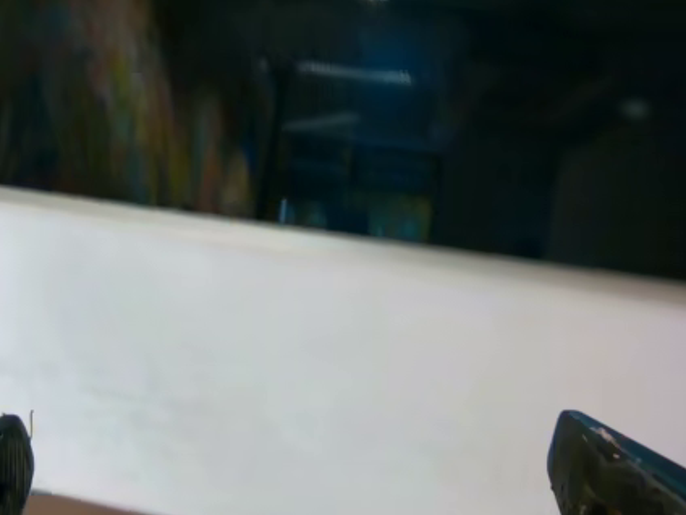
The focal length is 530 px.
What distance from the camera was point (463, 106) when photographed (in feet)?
2.278

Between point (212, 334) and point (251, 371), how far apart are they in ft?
0.215

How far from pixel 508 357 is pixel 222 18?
55.7 cm

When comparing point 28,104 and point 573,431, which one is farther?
point 28,104

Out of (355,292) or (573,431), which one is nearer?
(573,431)

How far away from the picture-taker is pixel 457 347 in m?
0.635

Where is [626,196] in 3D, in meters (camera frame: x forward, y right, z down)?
(0.703, 0.352, -0.076)

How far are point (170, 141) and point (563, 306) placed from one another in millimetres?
526

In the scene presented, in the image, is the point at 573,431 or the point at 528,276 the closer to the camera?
the point at 573,431

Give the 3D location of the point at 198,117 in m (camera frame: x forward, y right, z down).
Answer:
(0.678, -0.192, -0.185)

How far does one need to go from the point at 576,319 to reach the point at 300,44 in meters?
0.479

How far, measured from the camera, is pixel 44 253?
2.045 ft

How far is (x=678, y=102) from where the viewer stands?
0.707 meters

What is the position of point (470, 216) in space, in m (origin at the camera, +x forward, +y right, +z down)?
(0.692, 0.159, -0.052)

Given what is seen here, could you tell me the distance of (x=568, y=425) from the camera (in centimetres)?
9.6

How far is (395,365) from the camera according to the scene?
63.3 cm

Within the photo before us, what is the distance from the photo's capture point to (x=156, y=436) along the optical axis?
0.623 meters

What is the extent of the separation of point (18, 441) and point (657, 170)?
777 millimetres

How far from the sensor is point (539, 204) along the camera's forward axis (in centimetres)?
69.7

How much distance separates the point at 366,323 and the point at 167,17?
477 millimetres

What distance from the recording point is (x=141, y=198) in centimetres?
67.0
